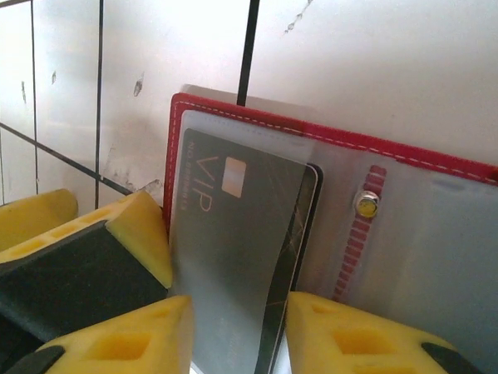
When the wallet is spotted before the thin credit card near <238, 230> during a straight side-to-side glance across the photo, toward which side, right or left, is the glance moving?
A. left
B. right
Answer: A
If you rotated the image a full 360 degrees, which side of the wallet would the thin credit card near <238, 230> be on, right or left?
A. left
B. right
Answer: A
